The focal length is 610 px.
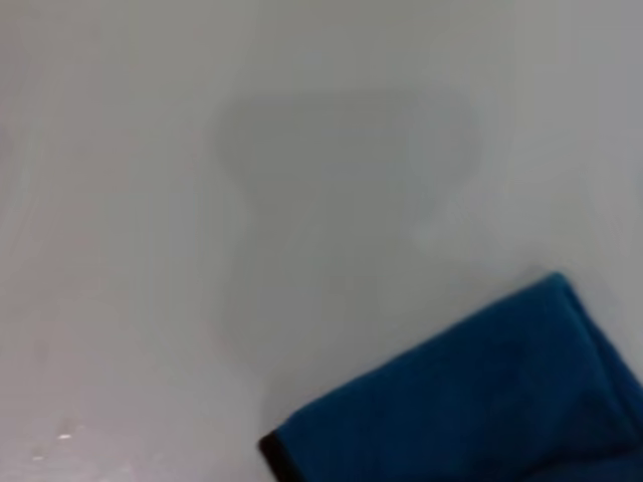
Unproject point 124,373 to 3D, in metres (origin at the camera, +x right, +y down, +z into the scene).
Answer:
(-0.091, 0.058, 0.272)

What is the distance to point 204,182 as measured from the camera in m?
0.283

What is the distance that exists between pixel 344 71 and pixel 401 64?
0.026 metres

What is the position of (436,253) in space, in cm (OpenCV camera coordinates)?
(4.6, 0.5, 25.6)

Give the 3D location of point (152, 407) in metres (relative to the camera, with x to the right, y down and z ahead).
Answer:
(-0.077, 0.072, 0.267)

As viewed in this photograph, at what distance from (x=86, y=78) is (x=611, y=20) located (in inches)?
9.77

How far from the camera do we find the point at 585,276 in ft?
0.804

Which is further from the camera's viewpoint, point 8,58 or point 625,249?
point 8,58

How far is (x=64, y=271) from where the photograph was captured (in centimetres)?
28.7

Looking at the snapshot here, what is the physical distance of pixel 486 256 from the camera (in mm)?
252

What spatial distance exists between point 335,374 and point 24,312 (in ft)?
0.489

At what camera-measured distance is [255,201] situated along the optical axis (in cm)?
27.6

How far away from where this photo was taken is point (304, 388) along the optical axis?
0.842 ft

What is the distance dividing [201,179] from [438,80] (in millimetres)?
117

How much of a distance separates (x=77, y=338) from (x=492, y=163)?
200mm

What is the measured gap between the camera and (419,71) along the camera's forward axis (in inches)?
10.78

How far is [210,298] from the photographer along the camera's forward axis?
0.272 m

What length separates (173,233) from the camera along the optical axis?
28.1cm

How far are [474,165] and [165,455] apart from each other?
18.0cm
